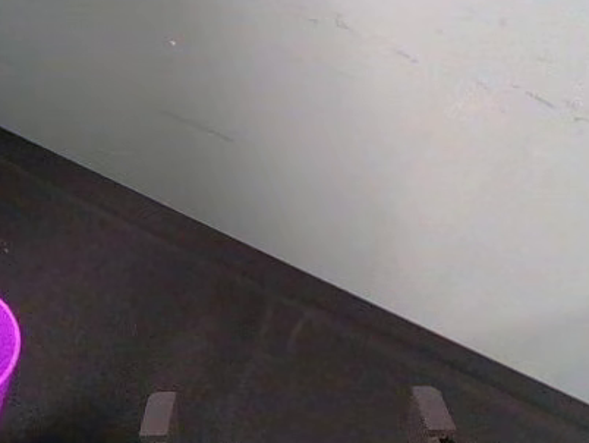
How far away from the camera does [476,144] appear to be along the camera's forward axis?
64.8cm

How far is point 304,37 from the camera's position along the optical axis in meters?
0.647

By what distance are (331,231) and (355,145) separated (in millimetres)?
116

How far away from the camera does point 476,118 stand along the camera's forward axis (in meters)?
0.637

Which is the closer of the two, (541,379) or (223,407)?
(223,407)

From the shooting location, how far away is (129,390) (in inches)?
11.42

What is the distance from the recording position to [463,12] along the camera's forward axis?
1.962ft

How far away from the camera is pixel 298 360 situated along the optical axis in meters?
0.352

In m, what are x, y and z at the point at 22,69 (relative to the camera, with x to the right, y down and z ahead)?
(-0.373, -0.208, 0.757)

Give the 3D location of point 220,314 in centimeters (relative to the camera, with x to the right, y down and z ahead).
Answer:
(-4.6, 5.8, 35.9)

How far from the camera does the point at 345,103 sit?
666 mm

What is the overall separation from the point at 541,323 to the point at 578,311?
0.139ft

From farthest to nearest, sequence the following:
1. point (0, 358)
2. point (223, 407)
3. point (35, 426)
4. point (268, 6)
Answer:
point (268, 6) > point (223, 407) > point (35, 426) > point (0, 358)

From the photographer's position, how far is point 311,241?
748 mm

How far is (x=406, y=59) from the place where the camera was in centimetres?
63.0

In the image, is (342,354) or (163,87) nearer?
(342,354)

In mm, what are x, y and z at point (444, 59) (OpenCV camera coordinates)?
(160, -174, 621)

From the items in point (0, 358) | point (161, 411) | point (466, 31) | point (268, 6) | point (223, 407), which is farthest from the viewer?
point (268, 6)

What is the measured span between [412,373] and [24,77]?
658mm

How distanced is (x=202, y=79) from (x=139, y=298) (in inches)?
16.40

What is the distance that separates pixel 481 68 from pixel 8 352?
1.839ft

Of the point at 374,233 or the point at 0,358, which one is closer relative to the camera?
the point at 0,358

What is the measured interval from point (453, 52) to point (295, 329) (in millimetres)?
387
